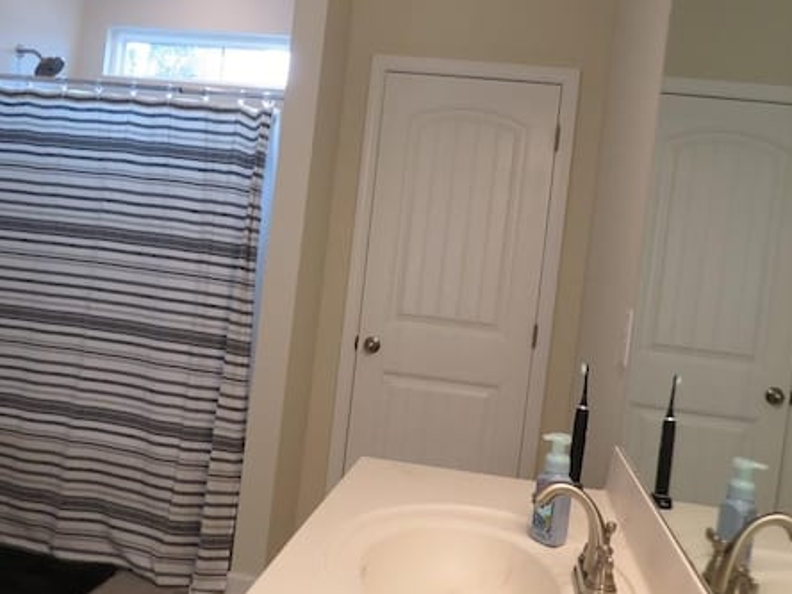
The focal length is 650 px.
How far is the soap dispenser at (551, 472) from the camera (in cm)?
114.5
